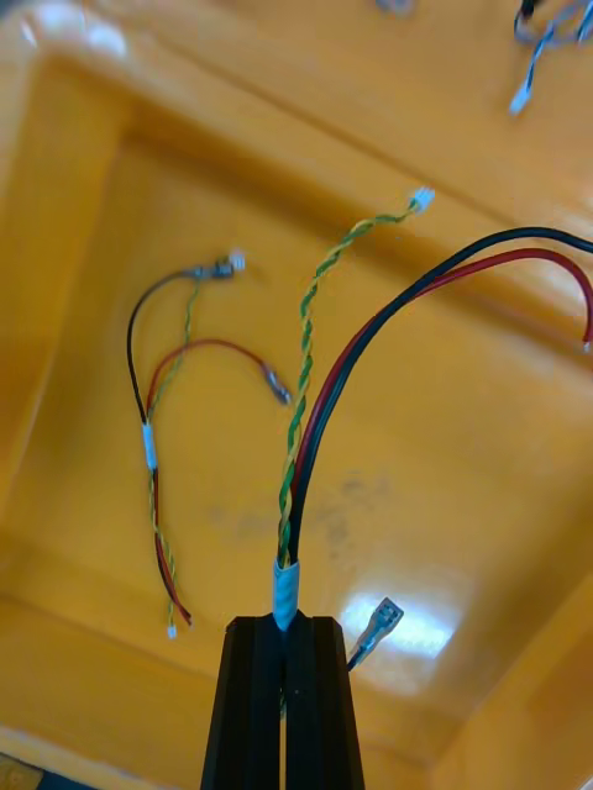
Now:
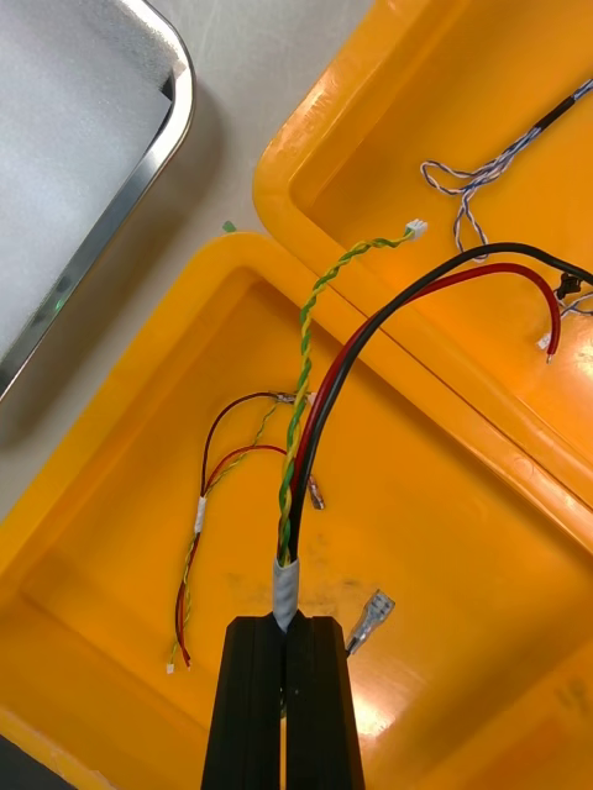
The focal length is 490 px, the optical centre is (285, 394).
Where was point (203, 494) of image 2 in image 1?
[145, 420]
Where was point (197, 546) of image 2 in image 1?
[157, 484]
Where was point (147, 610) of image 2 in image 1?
[128, 572]
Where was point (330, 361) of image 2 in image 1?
[247, 206]
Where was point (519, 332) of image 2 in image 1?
[483, 96]
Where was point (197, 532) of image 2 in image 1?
[152, 468]
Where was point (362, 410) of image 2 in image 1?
[305, 261]
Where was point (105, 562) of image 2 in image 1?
[64, 529]
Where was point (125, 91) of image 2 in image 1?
out of view
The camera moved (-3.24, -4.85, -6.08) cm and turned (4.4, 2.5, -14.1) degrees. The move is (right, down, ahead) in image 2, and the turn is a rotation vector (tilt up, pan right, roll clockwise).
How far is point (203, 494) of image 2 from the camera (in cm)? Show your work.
Match in image 1: (145, 420)
Lens distortion: small
With the camera's turn undone = (145, 420) rotated by (-4.4, -2.5, 14.1) degrees = (114, 420)
Shift in x = 114 - 203 = -89 px
Pixels from centre = 114 - 285 = -171 px
Depth = (focal length · move right - pixels from centre · move ahead) / shift = (490 · (-3.24) - (-171) · (-6.08)) / (-89) = (-1587.6 - 1039.68) / (-89) = -2627.28 / (-89) = 29.5 cm
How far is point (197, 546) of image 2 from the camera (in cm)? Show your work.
Match in image 1: (157, 484)
Lens distortion: small
With the camera's turn undone = (157, 484) rotated by (-4.4, -2.5, 14.1) degrees = (109, 487)
Shift in x = 109 - 197 = -88 px
Pixels from centre = 109 - 285 = -176 px
Depth = (focal length · move right - pixels from centre · move ahead) / shift = (490 · (-3.24) - (-176) · (-6.08)) / (-88) = (-1587.6 - 1070.08) / (-88) = -2657.68 / (-88) = 30.2 cm
